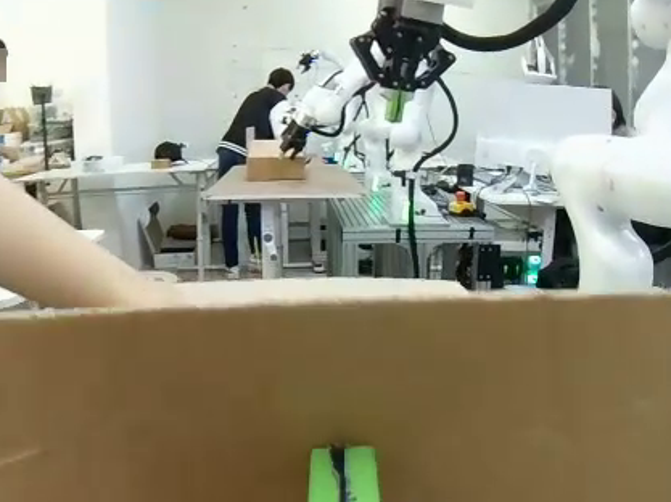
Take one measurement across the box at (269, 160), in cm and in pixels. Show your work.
Real size ≈ 24.0 cm
Edges: (248, 160), (304, 160)
Size in pixels = 304 - 248 = 56 px
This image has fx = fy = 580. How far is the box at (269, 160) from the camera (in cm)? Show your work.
Depth = focal length × real size / size in pixels = 580 × 24.0 / 56 = 248.6 cm
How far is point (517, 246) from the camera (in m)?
2.339
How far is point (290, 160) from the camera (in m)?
2.402
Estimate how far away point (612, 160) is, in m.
0.661
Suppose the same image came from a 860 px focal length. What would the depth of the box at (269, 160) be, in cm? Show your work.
Depth = focal length × real size / size in pixels = 860 × 24.0 / 56 = 368.6 cm
